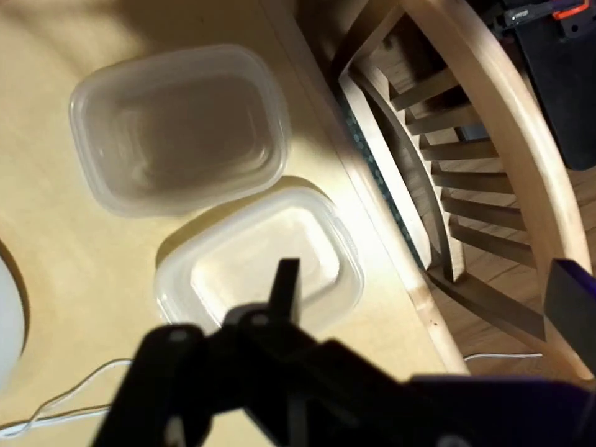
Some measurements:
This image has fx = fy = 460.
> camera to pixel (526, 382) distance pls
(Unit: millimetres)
92 millimetres
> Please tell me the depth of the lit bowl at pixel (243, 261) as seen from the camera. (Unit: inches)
22.0 inches
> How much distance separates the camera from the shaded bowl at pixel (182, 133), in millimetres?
531 millimetres
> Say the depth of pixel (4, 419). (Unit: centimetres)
60.9 centimetres
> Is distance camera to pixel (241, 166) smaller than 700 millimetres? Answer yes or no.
yes
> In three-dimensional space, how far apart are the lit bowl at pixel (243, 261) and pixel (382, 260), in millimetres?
169 millimetres
